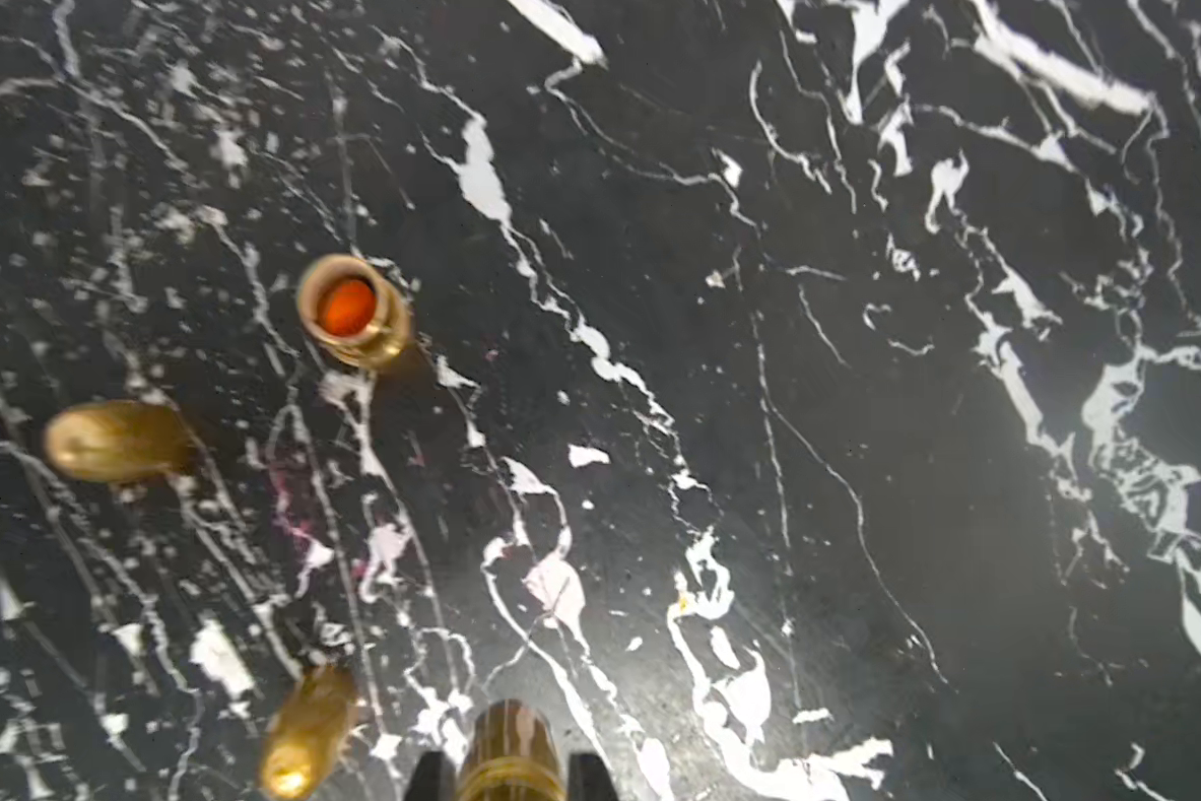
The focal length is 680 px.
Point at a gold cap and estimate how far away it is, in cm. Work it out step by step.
Pixel: (115, 441)
Edges: (46, 449), (189, 433)
Size in pixels = √((189 - 46)² + (449 - 433)²) = 144 px
True size ≈ 3.5 cm
Depth = focal length · true size / size in pixels = 680 · 3.5 / 144 = 16.5 cm
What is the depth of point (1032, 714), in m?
0.199
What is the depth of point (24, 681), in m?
0.179
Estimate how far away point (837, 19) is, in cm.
19.9
